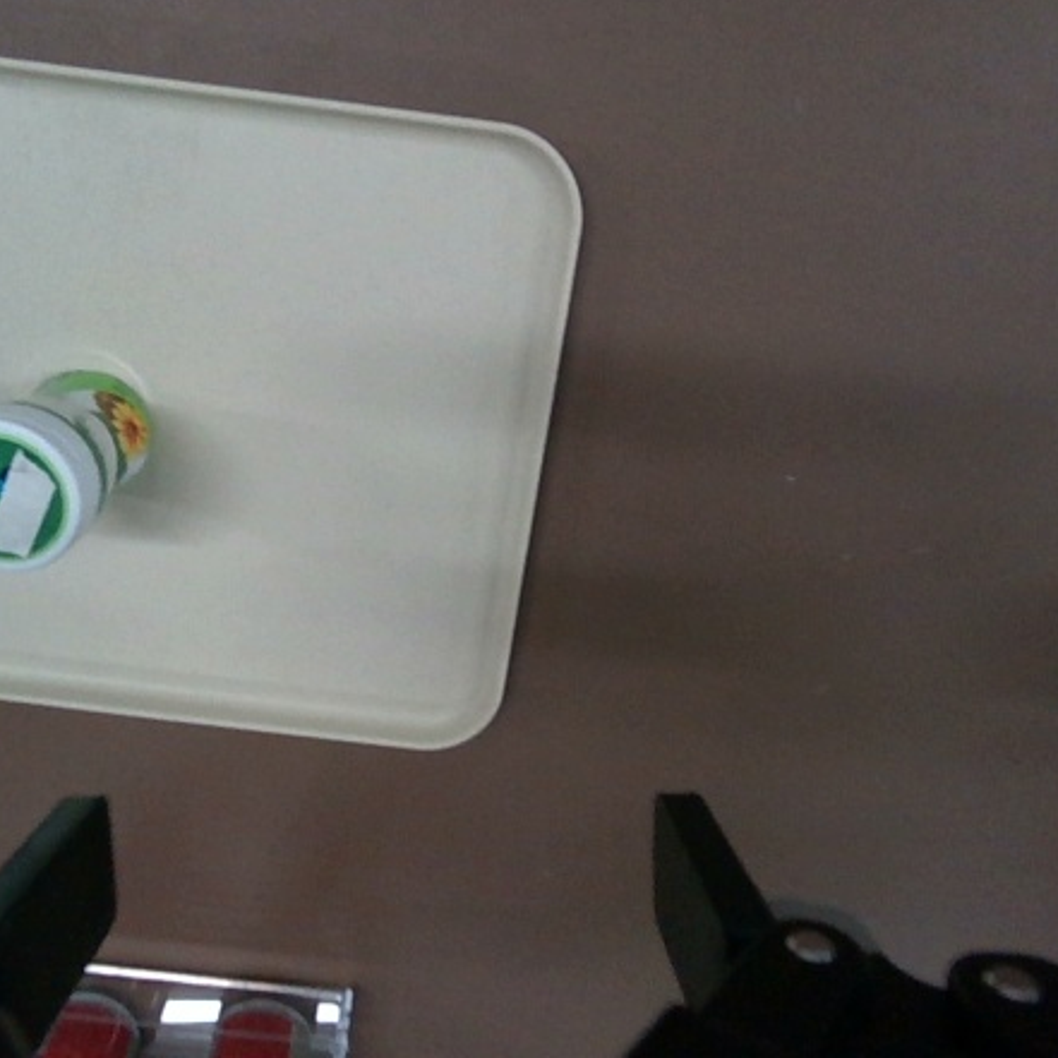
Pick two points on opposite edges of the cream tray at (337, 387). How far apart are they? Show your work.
Physical size ≈ 27.2 cm
Opposite edges: (45, 704), (130, 77)
Apparent size = √((130 − 45)² + (704 − 77)²) = 633 px
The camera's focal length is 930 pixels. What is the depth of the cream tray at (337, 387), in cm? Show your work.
Depth = focal length × physical size / apparent size = 930 × 27.2 / 633 = 40.0 cm
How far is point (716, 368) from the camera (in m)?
0.37
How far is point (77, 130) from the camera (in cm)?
34.4
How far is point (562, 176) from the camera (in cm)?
34.7
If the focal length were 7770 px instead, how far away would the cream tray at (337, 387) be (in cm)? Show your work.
Depth = focal length × physical size / apparent size = 7770 × 27.2 / 633 = 333.9 cm
